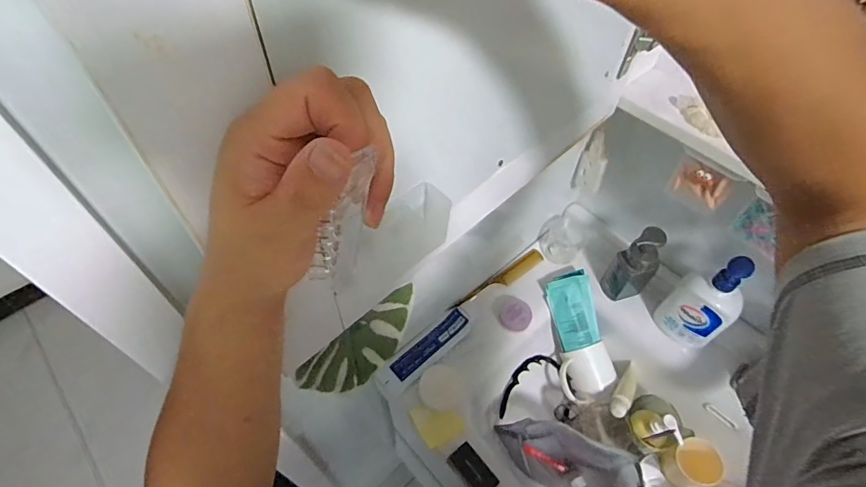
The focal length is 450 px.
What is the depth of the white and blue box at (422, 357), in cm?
70.6
